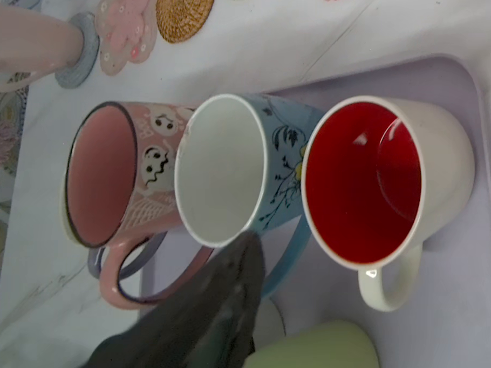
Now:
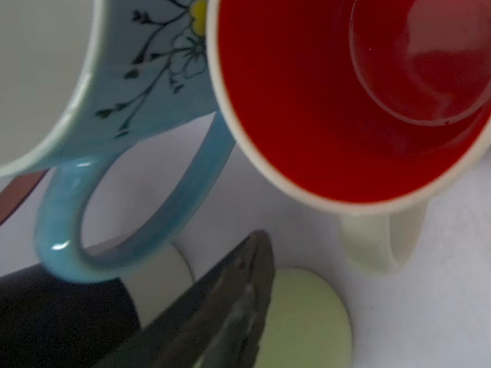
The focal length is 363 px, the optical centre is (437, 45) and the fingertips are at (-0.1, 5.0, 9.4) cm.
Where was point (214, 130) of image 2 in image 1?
[300, 223]
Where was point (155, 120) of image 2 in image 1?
[278, 220]
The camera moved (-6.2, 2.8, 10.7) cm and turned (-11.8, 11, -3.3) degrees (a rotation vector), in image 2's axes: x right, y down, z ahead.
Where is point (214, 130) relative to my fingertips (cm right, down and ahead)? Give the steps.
Same point in image 1: (300, 223)
Lens distortion: small, but non-square pixels can throw off triangulation
Estimated depth ≈ 15.2 cm
Right of the camera ≈ -9.3 cm
Down from the camera ≈ 3.3 cm
From the fingertips = (right, down, depth) - fingertips = (-9.3, 3.3, 15.2) - (-0.1, 5.0, 9.4) = (-9.2, -1.7, 5.8) cm
Would closing now pinch that exact spot? no
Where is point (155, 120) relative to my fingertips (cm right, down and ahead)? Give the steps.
Same point in image 1: (278, 220)
Lens distortion: small
Corrected for the turn = (278, 220) rotated by (11.8, -11, 3.3) degrees = (194, 137)
Parallax in x = 194 - 155 = 39 px
Pixels from centre = 194 - 437 = -243 px
Depth = (focal length * move right - pixels from centre * move ahead) / parallax = (363 * (-6.2) - (-243) * 10.7) / 39 = (-2250.6 - (-2600.1)) / 39 = 349.5 / 39 = 9.0 cm
Right of the camera ≈ -7.0 cm
Down from the camera ≈ 1.7 cm
From the fingertips = (right, down, depth) - fingertips = (-7.0, 1.7, 9.0) - (-0.1, 5.0, 9.4) = (-6.9, -3.3, -0.4) cm
Would closing now pinch that exact spot? no
